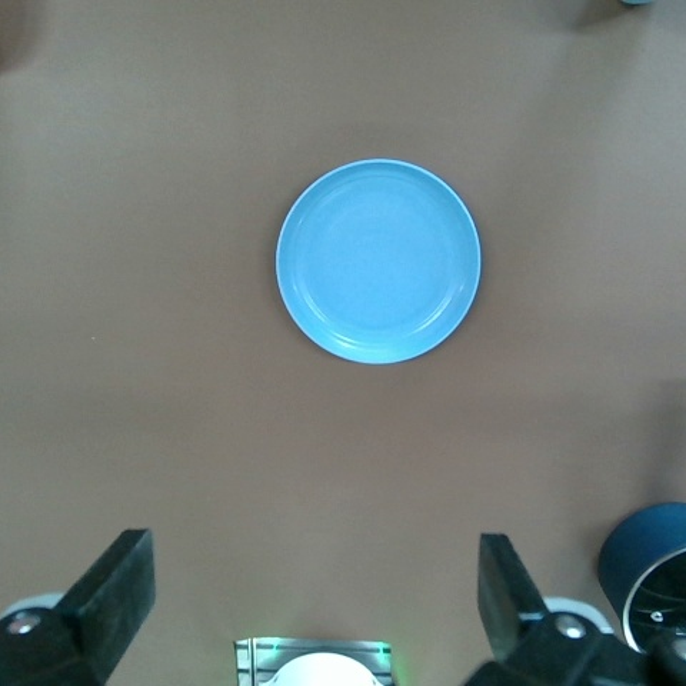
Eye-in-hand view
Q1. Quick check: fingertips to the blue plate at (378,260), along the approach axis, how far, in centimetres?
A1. 40.4 centimetres

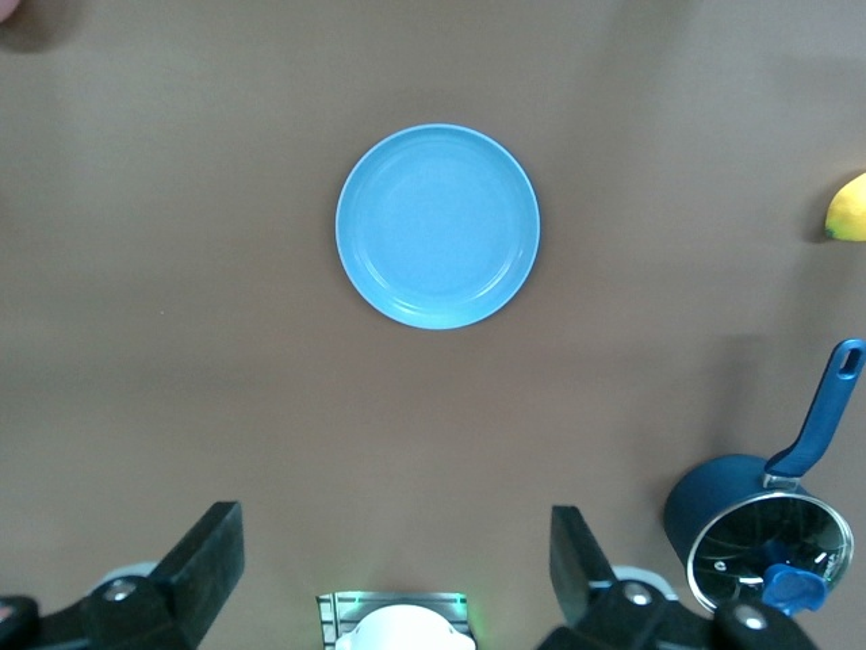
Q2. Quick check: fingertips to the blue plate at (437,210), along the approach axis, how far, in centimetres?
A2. 37.4 centimetres

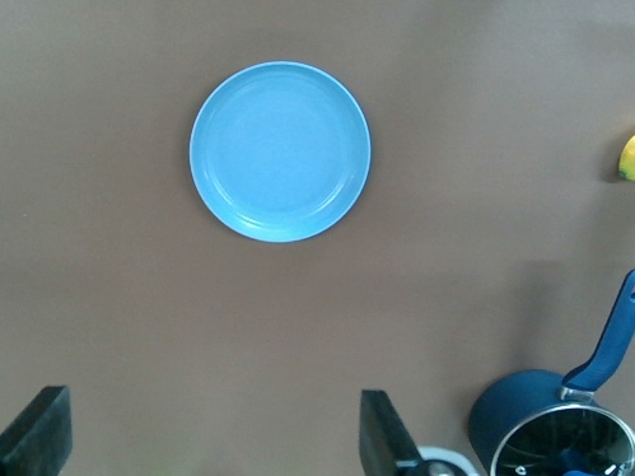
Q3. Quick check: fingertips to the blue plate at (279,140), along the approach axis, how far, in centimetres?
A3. 40.5 centimetres

